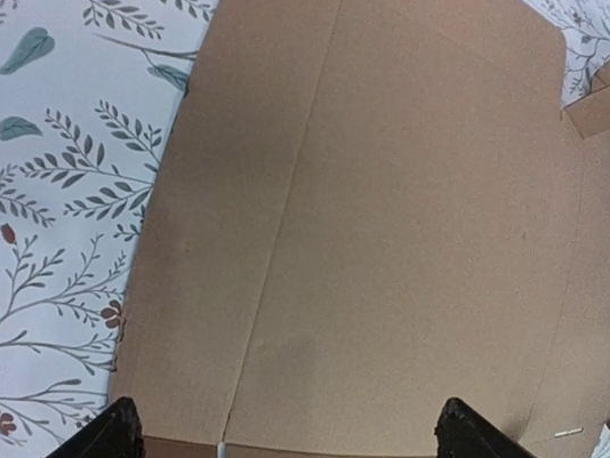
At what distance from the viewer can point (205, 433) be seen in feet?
0.565

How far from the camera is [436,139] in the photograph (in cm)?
21.3

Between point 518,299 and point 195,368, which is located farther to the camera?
point 518,299

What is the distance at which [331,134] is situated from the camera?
0.191 meters

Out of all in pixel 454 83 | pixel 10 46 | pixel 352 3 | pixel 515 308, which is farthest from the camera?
pixel 515 308

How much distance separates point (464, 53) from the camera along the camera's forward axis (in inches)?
8.73

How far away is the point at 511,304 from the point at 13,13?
342 millimetres

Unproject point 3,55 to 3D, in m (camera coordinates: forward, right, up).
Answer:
(0.134, -0.143, 0.083)

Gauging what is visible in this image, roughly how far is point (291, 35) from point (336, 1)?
0.038m

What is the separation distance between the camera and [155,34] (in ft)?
0.525

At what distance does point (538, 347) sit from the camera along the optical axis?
253mm

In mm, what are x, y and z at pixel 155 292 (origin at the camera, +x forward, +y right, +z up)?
(164, -67, -29)

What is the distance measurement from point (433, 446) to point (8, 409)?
0.250 m

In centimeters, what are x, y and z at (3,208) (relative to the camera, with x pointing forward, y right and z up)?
(13.9, -13.5, 0.9)

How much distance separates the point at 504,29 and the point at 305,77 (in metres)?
0.172

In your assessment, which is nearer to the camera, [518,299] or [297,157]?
[297,157]

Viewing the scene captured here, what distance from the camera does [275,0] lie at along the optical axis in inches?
7.06

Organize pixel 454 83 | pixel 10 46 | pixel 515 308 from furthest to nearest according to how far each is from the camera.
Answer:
pixel 515 308 → pixel 454 83 → pixel 10 46

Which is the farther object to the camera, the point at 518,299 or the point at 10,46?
the point at 518,299

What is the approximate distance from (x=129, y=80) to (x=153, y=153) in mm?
37

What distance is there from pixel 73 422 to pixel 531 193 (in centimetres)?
31.1

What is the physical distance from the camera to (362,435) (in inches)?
7.95

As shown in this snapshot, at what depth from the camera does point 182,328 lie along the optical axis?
168mm
